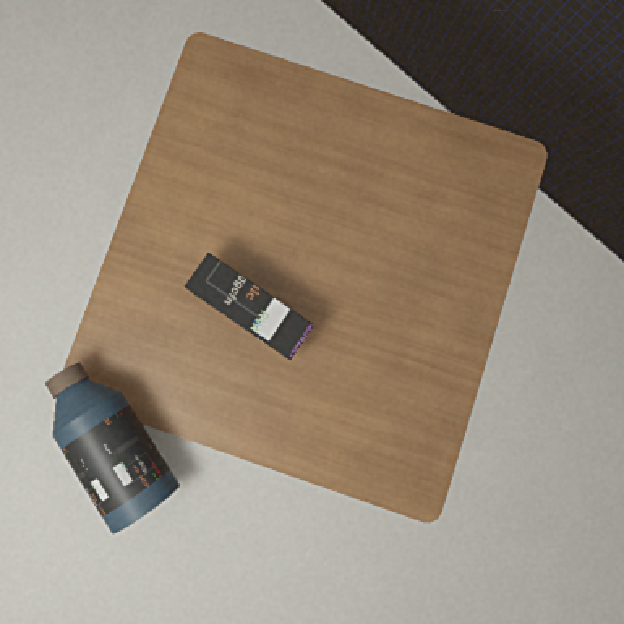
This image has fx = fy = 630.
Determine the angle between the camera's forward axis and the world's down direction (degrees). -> 6
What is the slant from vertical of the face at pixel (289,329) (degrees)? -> 90
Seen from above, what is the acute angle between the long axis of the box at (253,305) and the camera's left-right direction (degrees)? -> 34
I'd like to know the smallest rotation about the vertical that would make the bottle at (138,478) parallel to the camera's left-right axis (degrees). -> 56
